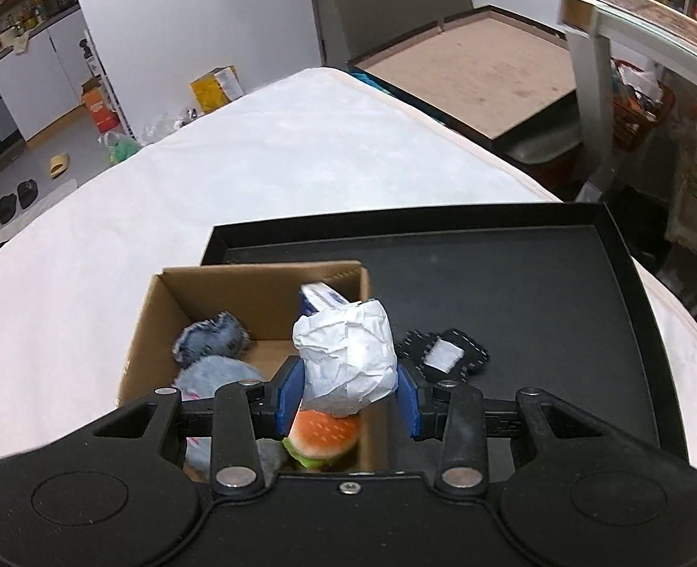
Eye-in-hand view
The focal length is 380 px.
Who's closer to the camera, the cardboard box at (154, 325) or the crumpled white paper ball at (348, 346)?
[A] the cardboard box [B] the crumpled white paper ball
B

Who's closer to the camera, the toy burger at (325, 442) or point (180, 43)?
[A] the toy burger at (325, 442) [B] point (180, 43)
A

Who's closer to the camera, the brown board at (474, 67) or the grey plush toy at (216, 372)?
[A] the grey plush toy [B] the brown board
A

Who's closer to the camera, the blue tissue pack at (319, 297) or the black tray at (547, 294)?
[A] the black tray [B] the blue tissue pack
B

